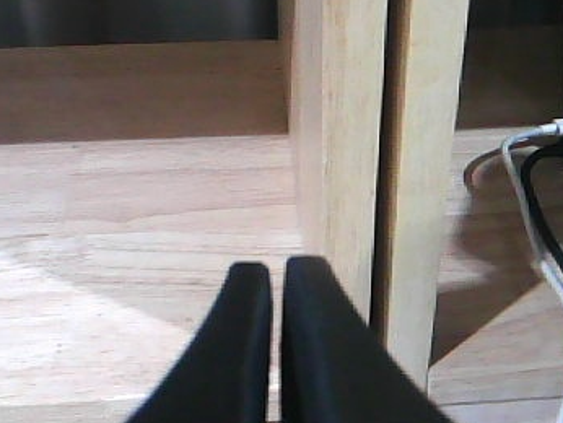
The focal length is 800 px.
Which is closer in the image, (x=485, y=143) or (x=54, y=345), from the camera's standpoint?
(x=54, y=345)

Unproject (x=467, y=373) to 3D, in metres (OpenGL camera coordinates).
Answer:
(0.070, -0.060, -0.312)

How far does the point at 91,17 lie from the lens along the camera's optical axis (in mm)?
621

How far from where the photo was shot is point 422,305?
11.39 inches

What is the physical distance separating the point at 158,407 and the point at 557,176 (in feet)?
1.190

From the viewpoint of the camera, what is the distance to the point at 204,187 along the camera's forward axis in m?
0.396

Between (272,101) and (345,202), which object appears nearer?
(345,202)

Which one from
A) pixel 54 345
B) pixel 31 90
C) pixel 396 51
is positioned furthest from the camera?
pixel 31 90

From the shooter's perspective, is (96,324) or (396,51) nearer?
(396,51)

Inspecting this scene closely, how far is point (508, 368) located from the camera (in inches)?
12.30

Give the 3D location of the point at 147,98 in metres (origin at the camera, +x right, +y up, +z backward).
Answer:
(-0.079, 0.066, -0.469)

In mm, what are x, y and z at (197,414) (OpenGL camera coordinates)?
(-8, -19, -80)

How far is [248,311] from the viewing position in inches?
3.93

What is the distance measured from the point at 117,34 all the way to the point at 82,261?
32.3 centimetres

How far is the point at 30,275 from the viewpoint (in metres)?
0.348

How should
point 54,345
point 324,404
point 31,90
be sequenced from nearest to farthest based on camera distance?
point 324,404
point 54,345
point 31,90

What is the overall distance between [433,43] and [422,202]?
0.186 ft

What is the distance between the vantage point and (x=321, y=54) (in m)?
0.229

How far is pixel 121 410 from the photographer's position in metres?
0.301

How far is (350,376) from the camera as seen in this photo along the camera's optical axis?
0.282 feet

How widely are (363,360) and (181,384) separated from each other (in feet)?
0.064

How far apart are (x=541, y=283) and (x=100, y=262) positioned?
188mm

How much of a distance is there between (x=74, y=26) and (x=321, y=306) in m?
0.573
